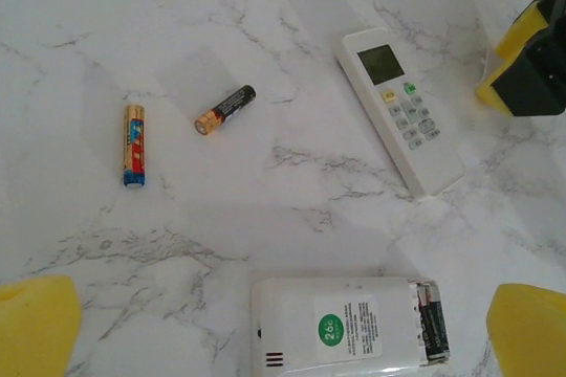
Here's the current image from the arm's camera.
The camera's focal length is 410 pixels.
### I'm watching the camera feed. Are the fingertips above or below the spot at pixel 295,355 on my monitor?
Above.

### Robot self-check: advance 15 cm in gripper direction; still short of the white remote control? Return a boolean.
True

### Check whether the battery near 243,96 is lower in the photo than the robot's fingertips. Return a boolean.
False.

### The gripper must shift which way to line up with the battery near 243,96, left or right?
Left.

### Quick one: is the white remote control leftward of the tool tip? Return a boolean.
False

